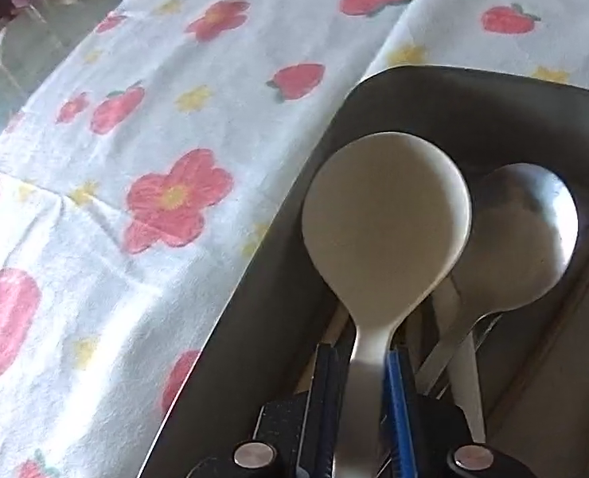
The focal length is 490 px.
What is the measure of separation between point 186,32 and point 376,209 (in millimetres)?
291

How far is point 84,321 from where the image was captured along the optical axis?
23.3 cm

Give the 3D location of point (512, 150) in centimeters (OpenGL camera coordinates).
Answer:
(8.7, 3.6, -18.2)

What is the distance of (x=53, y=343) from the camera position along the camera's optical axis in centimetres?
23.3

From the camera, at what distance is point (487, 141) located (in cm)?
18.5

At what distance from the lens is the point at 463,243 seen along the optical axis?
5.57 inches

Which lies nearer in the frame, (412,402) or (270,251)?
(412,402)

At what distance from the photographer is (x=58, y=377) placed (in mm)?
220

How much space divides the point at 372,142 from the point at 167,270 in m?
0.122

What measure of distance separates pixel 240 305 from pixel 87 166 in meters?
0.214

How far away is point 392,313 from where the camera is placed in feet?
0.464

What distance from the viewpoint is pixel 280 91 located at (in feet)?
0.918

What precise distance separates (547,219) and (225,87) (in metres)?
0.223

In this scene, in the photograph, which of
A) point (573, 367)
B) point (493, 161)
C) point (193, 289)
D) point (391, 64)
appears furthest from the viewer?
point (391, 64)

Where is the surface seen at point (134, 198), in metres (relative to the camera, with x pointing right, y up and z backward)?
(-0.093, 0.023, -0.271)

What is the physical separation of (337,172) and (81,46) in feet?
1.322

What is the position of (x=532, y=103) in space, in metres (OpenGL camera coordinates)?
(0.085, 0.050, -0.158)

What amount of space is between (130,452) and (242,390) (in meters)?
0.074

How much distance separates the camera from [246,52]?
319 millimetres

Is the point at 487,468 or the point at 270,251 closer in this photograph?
the point at 487,468

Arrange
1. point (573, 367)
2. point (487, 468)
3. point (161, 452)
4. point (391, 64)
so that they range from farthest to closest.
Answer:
point (391, 64) → point (573, 367) → point (161, 452) → point (487, 468)

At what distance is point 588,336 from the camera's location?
15.0 cm

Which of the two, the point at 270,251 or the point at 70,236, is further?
the point at 70,236
